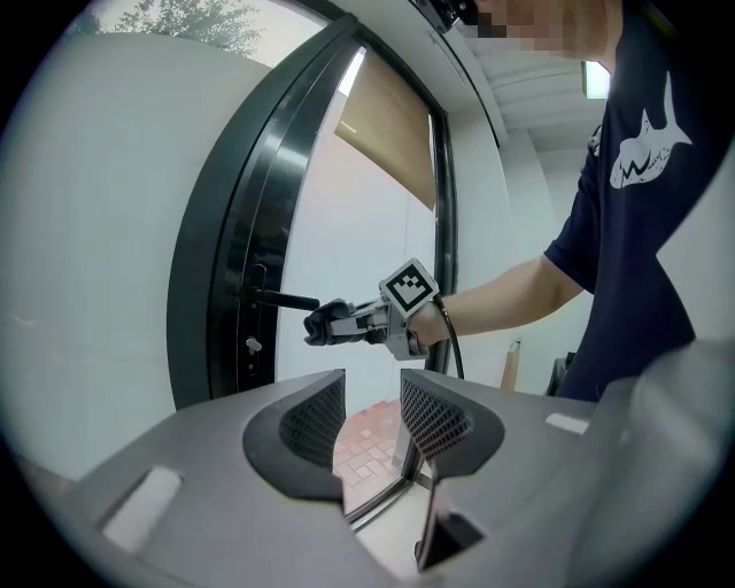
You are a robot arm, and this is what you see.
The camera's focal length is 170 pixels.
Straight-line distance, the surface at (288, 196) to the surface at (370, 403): 64.7 centimetres.
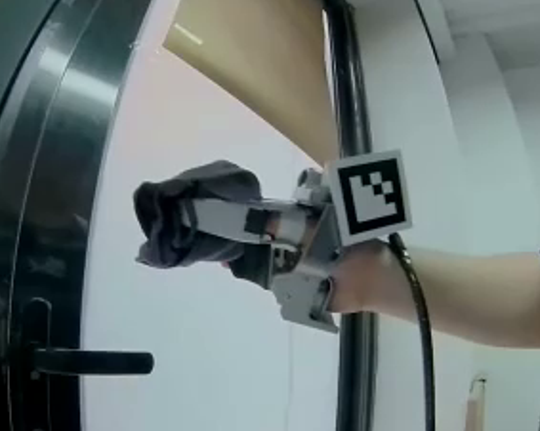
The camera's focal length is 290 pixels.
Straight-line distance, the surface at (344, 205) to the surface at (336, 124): 83.1 centimetres.
